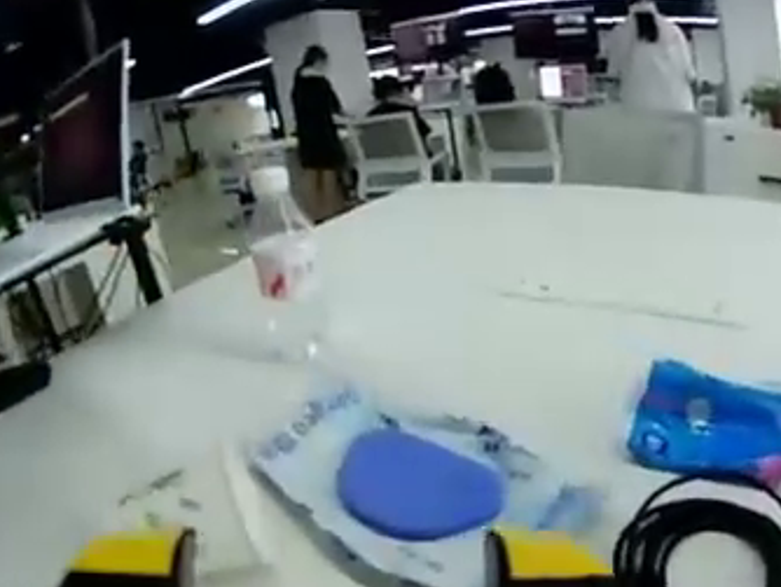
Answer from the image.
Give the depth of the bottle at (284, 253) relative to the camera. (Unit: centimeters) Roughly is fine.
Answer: Somewhere near 42 centimeters.
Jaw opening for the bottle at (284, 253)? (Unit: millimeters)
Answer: 54 millimeters
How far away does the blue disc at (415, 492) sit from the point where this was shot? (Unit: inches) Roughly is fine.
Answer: 10 inches.
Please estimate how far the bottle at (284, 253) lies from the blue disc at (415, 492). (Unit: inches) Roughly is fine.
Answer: Around 9 inches, point to point.
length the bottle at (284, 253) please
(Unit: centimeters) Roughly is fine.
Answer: Around 18 centimeters long.
